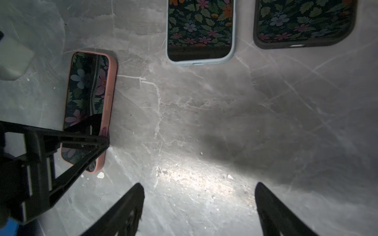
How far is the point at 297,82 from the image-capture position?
12.1cm

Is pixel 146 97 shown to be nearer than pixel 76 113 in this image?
Yes

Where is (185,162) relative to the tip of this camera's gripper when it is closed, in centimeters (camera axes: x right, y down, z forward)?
(-1.1, 0.1, 5.7)

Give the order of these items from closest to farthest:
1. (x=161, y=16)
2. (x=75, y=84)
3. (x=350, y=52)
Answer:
(x=350, y=52)
(x=161, y=16)
(x=75, y=84)

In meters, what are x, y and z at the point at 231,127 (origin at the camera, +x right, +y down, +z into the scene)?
(0.035, 0.013, 0.137)

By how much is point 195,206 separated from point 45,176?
5.43 inches

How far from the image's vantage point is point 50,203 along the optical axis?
113 millimetres

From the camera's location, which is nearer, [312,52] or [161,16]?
[312,52]

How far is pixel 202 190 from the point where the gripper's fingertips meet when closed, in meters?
0.059

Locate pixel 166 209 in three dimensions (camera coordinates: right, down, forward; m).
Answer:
(-0.037, 0.107, 0.158)

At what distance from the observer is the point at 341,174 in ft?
0.369

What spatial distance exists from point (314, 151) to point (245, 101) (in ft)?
0.237

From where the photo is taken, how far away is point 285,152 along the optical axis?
12.4 centimetres

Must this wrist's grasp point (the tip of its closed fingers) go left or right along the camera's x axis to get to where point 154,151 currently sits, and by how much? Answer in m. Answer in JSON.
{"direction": "left", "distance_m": 0.051}

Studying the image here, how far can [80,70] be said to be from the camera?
0.593ft

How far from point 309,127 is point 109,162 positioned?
23.5 cm

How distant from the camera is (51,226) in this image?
0.214 m

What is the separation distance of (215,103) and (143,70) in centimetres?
10.0

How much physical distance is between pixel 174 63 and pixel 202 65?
0.031 m

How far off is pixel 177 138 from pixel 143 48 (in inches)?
4.46

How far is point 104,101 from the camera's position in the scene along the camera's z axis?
17.9cm

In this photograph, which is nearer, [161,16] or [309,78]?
[309,78]

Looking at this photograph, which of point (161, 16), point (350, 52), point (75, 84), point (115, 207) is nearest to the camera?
point (115, 207)

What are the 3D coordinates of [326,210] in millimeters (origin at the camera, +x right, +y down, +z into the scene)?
(112, 79, 116)

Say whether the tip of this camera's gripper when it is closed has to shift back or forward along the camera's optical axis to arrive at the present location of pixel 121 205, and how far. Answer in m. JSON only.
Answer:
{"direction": "back", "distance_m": 0.025}

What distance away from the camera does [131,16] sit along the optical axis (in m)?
0.170

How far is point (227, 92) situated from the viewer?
0.138 meters
